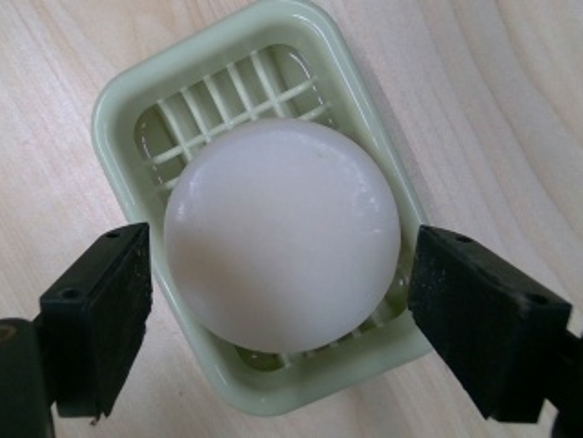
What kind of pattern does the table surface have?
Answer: Light wood grain
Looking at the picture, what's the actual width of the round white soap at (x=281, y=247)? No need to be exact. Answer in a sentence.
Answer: From the image, the width of the round white soap at (x=281, y=247) is estimated at 6 cm.
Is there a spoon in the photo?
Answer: No, there is no spoon in the photo.
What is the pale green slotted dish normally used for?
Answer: Holding and draining soap
